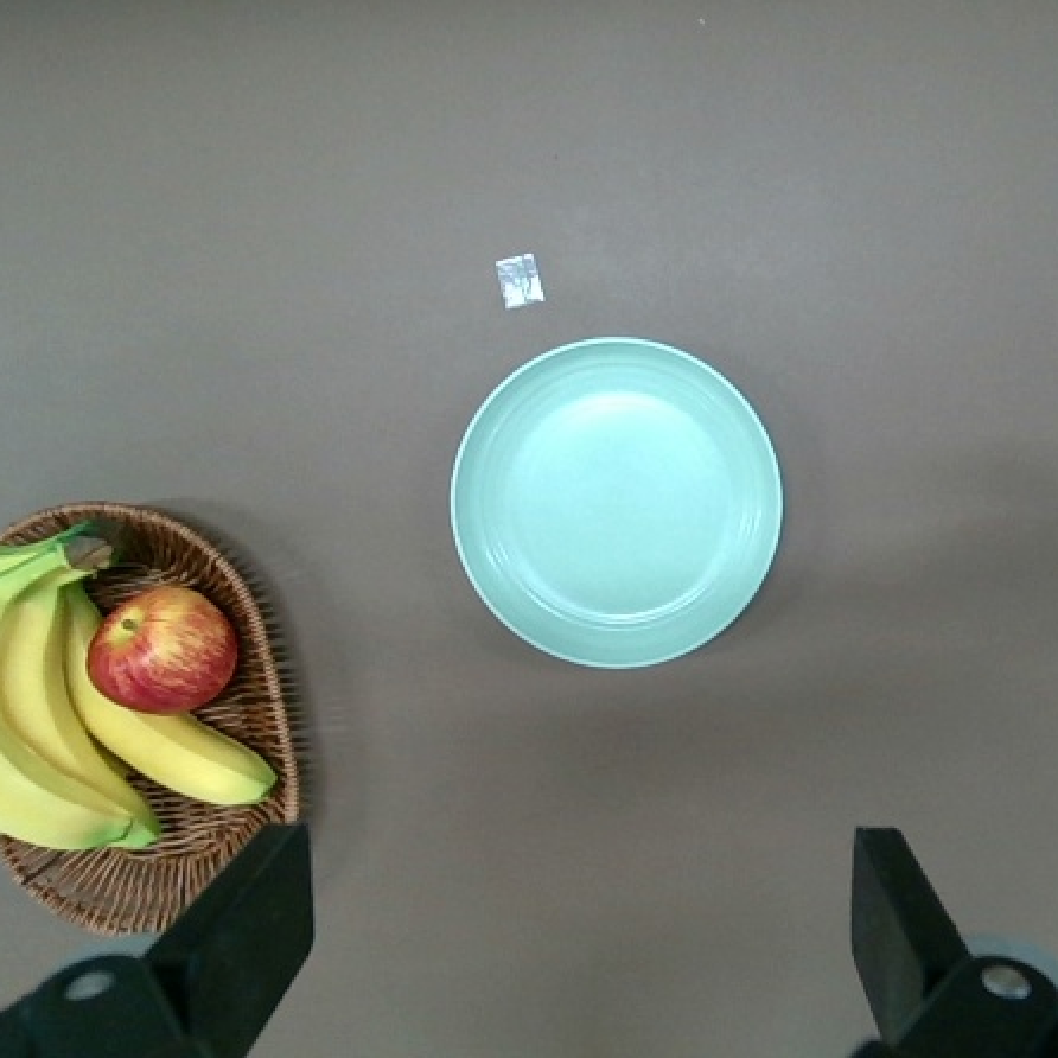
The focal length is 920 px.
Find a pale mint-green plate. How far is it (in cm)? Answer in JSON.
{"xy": [615, 501], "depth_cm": 56.7}
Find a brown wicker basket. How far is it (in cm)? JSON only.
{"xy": [252, 653], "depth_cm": 57.0}
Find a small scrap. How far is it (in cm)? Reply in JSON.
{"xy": [515, 281], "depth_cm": 56.0}
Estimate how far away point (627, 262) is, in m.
0.56
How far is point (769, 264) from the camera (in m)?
0.56
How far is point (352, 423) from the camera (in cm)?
57.2
